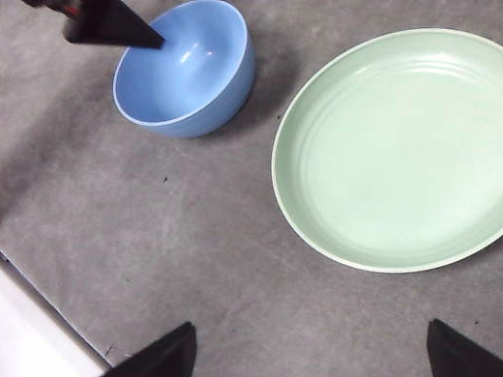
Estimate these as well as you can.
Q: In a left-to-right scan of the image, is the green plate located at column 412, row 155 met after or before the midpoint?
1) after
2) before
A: 1) after
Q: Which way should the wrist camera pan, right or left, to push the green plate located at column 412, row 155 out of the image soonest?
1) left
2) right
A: 1) left
